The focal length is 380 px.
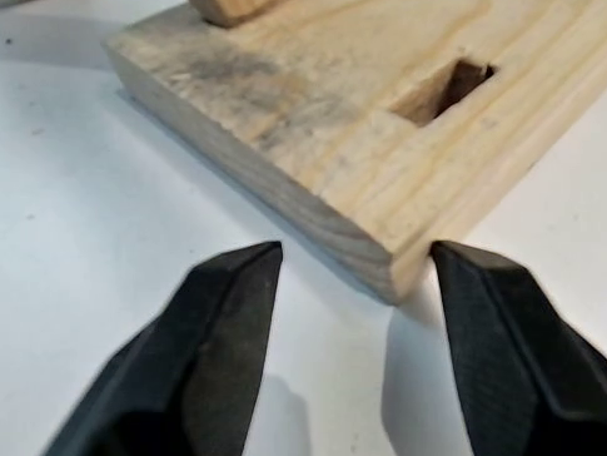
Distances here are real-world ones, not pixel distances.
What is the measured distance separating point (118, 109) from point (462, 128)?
15.5cm

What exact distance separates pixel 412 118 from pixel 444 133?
0.023 meters

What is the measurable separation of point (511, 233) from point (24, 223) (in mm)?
170

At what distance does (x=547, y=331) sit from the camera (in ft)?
0.185

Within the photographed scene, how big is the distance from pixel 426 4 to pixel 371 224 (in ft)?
0.367

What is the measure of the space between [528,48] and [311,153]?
8.5 centimetres

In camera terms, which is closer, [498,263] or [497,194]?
[498,263]

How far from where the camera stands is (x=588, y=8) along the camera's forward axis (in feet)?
0.443

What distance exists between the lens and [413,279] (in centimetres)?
10.4

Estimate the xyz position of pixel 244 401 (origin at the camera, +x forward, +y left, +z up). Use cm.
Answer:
(7.4, 1.1, -3.3)

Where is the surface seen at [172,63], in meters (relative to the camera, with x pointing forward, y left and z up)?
(0.154, 0.050, 0.063)

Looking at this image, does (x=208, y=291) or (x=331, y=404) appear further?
(x=331, y=404)

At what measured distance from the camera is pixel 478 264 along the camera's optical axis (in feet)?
0.233

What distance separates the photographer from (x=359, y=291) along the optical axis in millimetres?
111

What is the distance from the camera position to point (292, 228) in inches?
5.04

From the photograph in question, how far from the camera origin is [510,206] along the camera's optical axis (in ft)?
0.385

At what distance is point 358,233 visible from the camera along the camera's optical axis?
0.313 ft

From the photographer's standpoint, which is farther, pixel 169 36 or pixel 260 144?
pixel 169 36

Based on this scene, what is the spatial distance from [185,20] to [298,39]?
0.056 meters

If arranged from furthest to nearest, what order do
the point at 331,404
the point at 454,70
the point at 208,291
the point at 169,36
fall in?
the point at 169,36, the point at 454,70, the point at 331,404, the point at 208,291

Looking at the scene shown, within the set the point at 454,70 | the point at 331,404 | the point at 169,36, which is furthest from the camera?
the point at 169,36

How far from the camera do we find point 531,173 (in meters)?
0.124

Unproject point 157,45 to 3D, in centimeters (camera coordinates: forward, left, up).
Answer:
(16.4, 5.9, 7.4)
